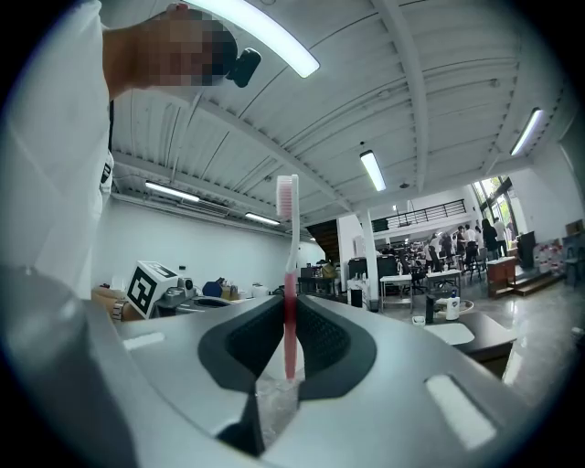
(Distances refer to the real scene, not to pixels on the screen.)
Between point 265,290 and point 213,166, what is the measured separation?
3.861 meters

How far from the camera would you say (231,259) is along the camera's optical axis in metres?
4.271

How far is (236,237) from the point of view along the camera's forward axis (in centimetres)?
455.4

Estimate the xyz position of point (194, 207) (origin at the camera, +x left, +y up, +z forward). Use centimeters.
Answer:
(266.0, 59.8, 322.9)

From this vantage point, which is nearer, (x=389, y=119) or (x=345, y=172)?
(x=389, y=119)

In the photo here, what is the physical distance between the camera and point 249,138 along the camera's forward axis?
148.2cm

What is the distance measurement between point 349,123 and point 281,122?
2.858ft

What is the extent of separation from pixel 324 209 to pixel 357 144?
100.99 inches

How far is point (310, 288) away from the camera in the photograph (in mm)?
4209

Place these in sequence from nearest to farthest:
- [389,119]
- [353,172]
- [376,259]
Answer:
[389,119], [353,172], [376,259]

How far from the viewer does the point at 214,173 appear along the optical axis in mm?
2324

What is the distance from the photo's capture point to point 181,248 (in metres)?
3.238

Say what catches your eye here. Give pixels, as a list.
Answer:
- toothbrush [290, 275]

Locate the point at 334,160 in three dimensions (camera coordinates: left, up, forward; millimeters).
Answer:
(-696, 1186, 2146)

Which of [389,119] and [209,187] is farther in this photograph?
[209,187]

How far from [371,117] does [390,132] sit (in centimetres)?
42.1

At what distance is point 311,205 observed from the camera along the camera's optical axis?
12.638 feet

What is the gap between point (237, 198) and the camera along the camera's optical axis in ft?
10.069
